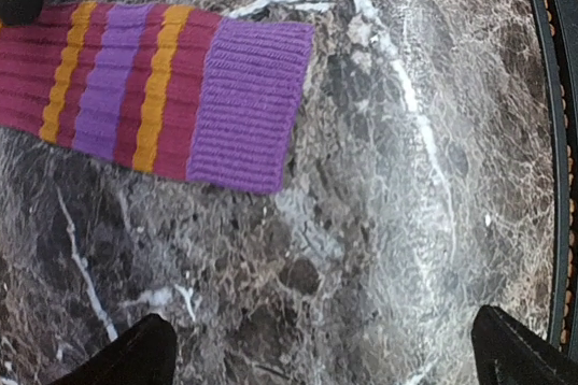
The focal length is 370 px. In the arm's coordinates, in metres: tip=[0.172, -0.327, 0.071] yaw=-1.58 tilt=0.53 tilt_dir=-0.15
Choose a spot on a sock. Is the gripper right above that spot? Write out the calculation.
Sock: pixel (179, 91)
Where the gripper would land: (314, 283)
Gap right in the picture ≈ -0.054 m
Gap up in the picture ≈ 0.081 m
Picture right, in the arm's axes = (cos(yaw), sin(yaw)) = (cos(-1.58), sin(-1.58)) = (-0.009, -1.000)
Picture up, in the arm's axes = (-sin(yaw), cos(yaw)) = (1.000, -0.009)
Move = gap right × picture right + gap up × picture up = -0.054 × (-0.009, -1.000) + 0.081 × (1.000, -0.009) = (0.081, 0.053) m
New position = tip + move = (0.172, -0.327) + (0.081, 0.053) = (0.253, -0.274) m
Length of the move = √(0.081² + 0.053²) = 0.097 m
Lined up (within 0.02 m)? 0.097 ≥ 0.02, so no
